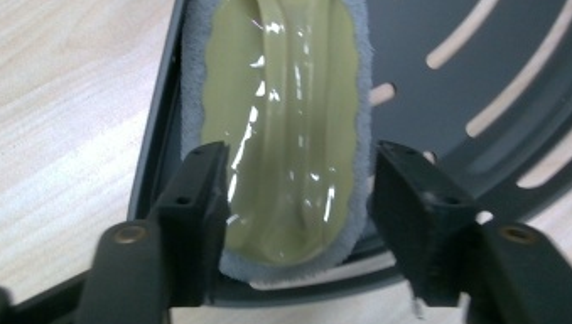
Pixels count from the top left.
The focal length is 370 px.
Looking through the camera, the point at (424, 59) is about 186 millimeters away.
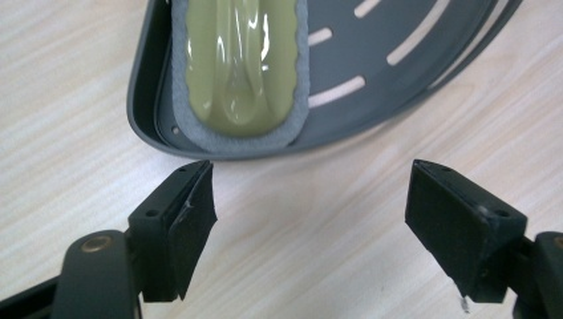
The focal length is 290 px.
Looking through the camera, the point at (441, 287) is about 197 millimeters away.
